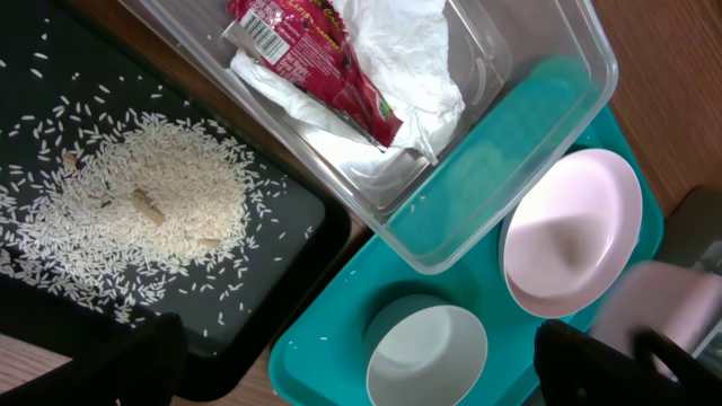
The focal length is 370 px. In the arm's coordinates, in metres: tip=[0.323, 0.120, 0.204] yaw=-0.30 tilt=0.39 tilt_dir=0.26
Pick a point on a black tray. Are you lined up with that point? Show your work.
Black tray: at (49, 321)
Where the gripper would land: (272, 183)
Offset right in the picture ≈ -0.160 m
Offset up in the picture ≈ -0.089 m
Picture right, in the arm's axes = (cos(yaw), sin(yaw)) = (cos(-0.30), sin(-0.30)) = (0.955, -0.296)
Picture up, in the arm's axes = (-sin(yaw), cos(yaw)) = (0.296, 0.955)
Move = offset right × picture right + offset up × picture up = -0.160 × (0.955, -0.296) + (-0.089) × (0.296, 0.955) = (-0.179, -0.038) m
Target = tip + move = (0.323, 0.120) + (-0.179, -0.038) = (0.144, 0.082) m
Distance to move = √((-0.179)² + (-0.038)²) = 0.183 m
Lined up (within 0.02 m)? 0.183 ≥ 0.02, so no
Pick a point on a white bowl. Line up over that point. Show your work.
White bowl: at (570, 230)
Where the gripper would land: (272, 183)
Offset right in the picture ≈ 0.311 m
Offset up in the picture ≈ -0.068 m
Picture right, in the arm's axes = (cos(yaw), sin(yaw)) = (cos(-0.30), sin(-0.30)) = (0.955, -0.296)
Picture up, in the arm's axes = (-sin(yaw), cos(yaw)) = (0.296, 0.955)
Move = offset right × picture right + offset up × picture up = 0.311 × (0.955, -0.296) + (-0.068) × (0.296, 0.955) = (0.277, -0.157) m
Target = tip + move = (0.323, 0.120) + (0.277, -0.157) = (0.600, -0.037) m
Distance to move = √(0.277² + (-0.157)²) = 0.318 m
Lined up before the move (within 0.02 m)? 0.318 ≥ 0.02, so no
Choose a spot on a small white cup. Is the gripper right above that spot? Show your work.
Small white cup: at (424, 338)
Where the gripper would land: (272, 183)
Offset right in the picture ≈ 0.140 m
Offset up in the picture ≈ -0.166 m
Picture right, in the arm's axes = (cos(yaw), sin(yaw)) = (cos(-0.30), sin(-0.30)) = (0.955, -0.296)
Picture up, in the arm's axes = (-sin(yaw), cos(yaw)) = (0.296, 0.955)
Move = offset right × picture right + offset up × picture up = 0.140 × (0.955, -0.296) + (-0.166) × (0.296, 0.955) = (0.085, -0.200) m
Target = tip + move = (0.323, 0.120) + (0.085, -0.200) = (0.408, -0.080) m
Distance to move = √(0.085² + (-0.200)²) = 0.217 m
Lined up (within 0.02 m)? 0.217 ≥ 0.02, so no
